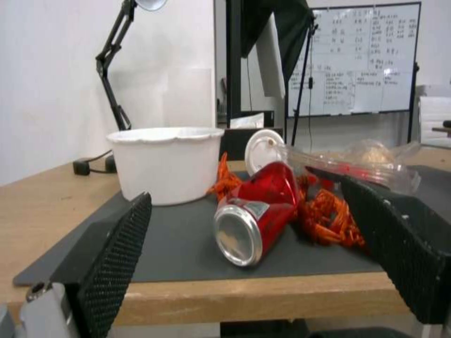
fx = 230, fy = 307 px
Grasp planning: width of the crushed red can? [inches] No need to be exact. 3 inches
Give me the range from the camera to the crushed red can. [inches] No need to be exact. 9 inches
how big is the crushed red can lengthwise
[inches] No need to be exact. 5 inches
